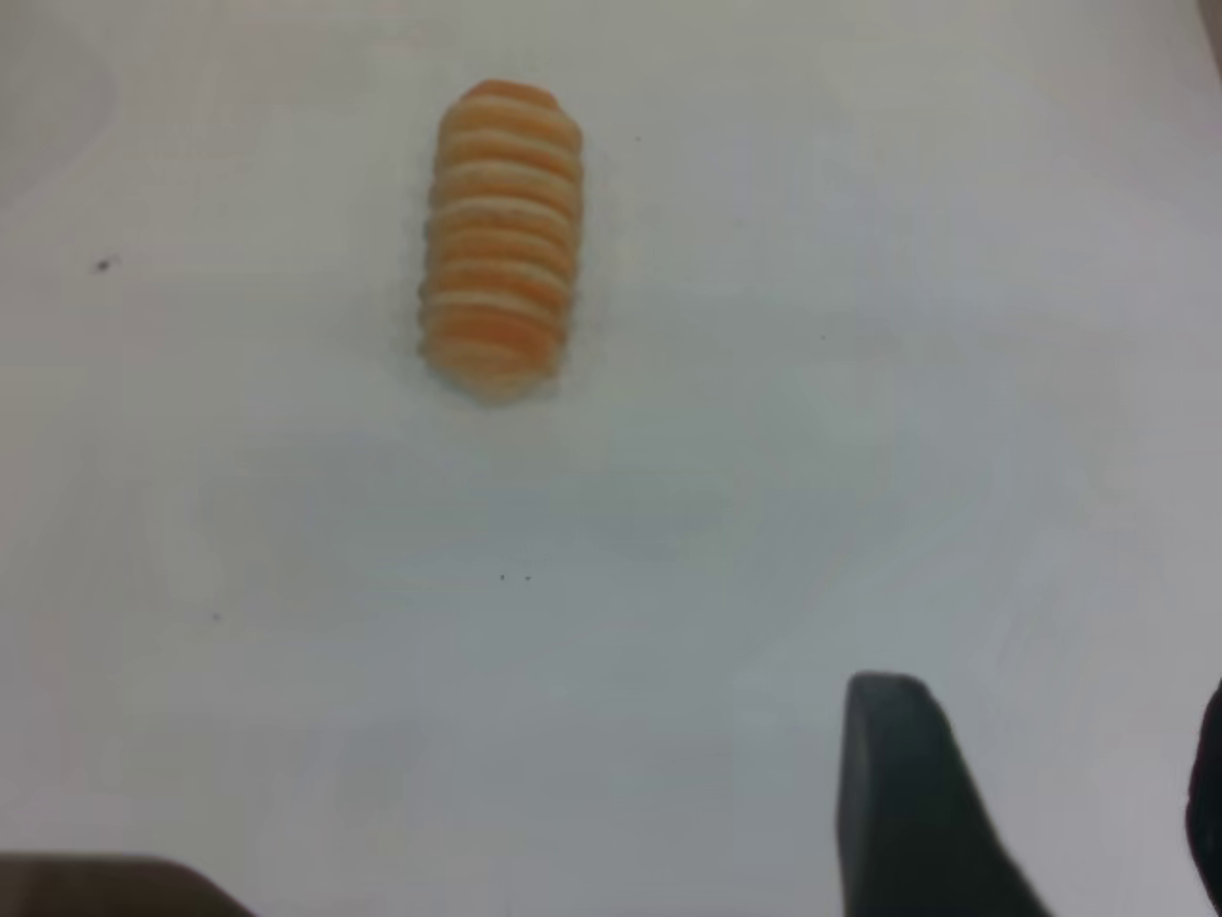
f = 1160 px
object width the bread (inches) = 2.5
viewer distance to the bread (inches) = 18.3
